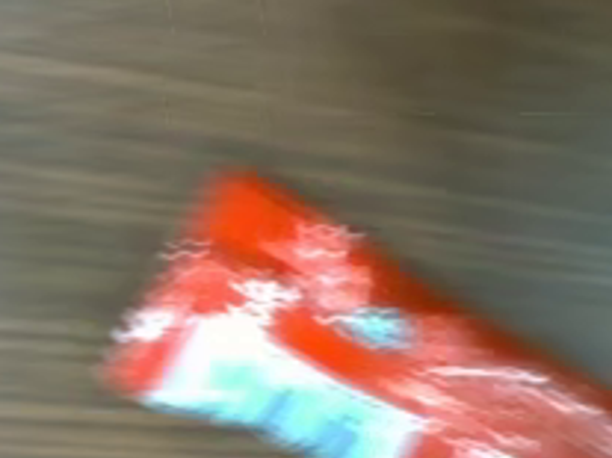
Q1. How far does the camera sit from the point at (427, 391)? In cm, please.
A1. 14.3 cm

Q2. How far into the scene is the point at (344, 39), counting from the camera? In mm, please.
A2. 129 mm

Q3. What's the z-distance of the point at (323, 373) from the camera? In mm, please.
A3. 140 mm

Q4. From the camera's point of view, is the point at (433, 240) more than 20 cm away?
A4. No

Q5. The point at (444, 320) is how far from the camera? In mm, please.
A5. 143 mm

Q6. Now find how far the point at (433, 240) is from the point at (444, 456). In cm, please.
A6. 3.5 cm

